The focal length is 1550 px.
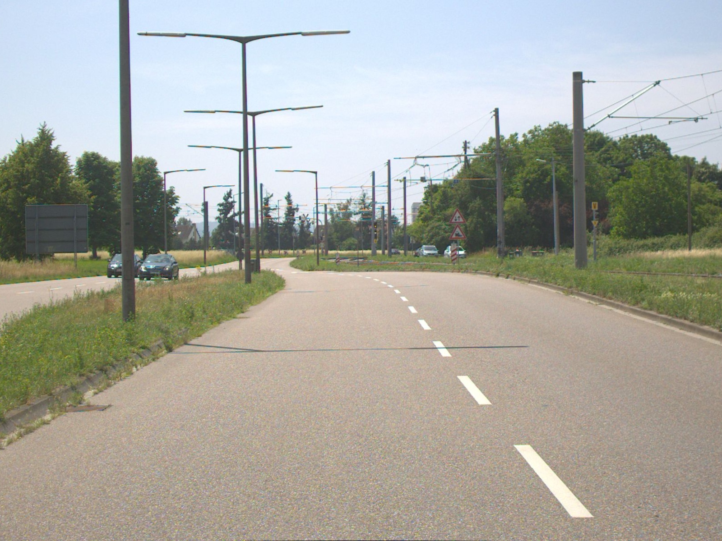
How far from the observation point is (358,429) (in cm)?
1237

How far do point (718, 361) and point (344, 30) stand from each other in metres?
36.8

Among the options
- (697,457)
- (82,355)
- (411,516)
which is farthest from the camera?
(82,355)

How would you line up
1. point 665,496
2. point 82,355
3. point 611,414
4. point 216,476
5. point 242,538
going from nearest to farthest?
1. point 242,538
2. point 665,496
3. point 216,476
4. point 611,414
5. point 82,355

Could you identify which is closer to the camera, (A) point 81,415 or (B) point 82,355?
(A) point 81,415

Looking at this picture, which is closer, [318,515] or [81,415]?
[318,515]

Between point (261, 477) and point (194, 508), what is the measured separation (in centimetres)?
120

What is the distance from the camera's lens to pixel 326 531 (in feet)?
26.3

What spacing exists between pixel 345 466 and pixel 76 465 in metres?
1.83

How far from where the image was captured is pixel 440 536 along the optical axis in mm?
7982

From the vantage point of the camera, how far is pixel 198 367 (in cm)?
1894

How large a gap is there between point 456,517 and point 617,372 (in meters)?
9.28

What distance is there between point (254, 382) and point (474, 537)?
9.00 meters

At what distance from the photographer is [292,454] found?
36.2 ft

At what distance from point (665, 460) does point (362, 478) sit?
2195 mm

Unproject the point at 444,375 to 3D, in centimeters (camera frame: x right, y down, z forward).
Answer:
(92, 116, 1722)

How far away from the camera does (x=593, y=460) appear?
1064 cm

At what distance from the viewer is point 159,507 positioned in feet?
29.0

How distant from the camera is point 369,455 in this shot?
1091cm

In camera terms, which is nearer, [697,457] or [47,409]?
[697,457]

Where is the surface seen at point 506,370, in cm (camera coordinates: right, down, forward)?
(167, 113, 1770)

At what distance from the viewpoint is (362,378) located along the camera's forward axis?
1685 centimetres

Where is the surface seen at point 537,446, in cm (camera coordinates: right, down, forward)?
(129, 128, 1131)
